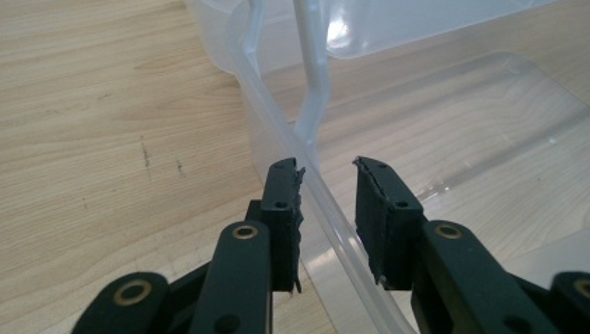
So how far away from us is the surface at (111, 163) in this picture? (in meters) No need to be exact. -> 0.22 m, roughly.
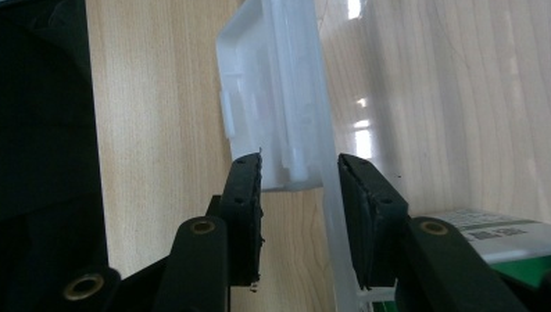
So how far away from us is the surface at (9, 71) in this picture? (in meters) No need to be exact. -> 0.21 m, roughly.
